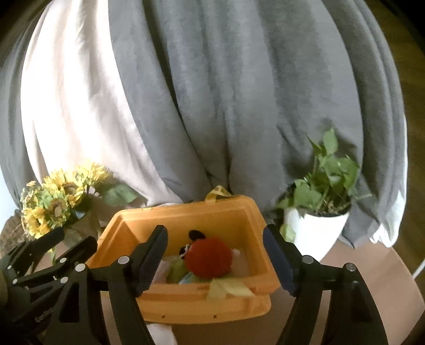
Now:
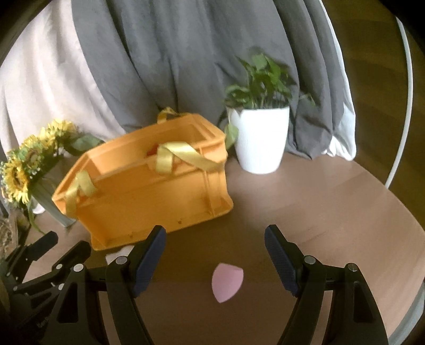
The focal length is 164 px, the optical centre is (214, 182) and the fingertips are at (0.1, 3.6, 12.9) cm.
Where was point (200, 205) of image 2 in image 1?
[238, 303]
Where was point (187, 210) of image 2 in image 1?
[224, 306]
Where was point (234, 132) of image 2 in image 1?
[291, 236]
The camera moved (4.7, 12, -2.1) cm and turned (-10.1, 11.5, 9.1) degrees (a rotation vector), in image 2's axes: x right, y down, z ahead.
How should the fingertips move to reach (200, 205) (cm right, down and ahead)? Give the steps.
In image 1: (238, 303)
Lens distortion: too large to triangulate
Estimated depth ≈ 26.7 cm
Right of the camera = (x − centre x) × depth / focal length = (200 − 214) × 26.7 / 164 = -2.3 cm
Down from the camera = (y − centre y) × depth / focal length = (205 − 182) × 26.7 / 164 = 3.7 cm
From the fingertips = (right, down, depth) − fingertips = (-2.3, 3.7, 26.7) − (0.1, 3.6, 12.9) = (-2.4, 0.1, 13.8) cm
Between the fingers? no
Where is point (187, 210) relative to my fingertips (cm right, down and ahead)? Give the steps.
In image 1: (224, 306)
Lens distortion: too large to triangulate
Estimated depth ≈ 26.5 cm
Right of the camera ≈ -4.5 cm
Down from the camera ≈ 4.7 cm
From the fingertips = (right, down, depth) − fingertips = (-4.5, 4.7, 26.5) − (0.1, 3.6, 12.9) = (-4.6, 1.1, 13.6) cm
Between the fingers? no
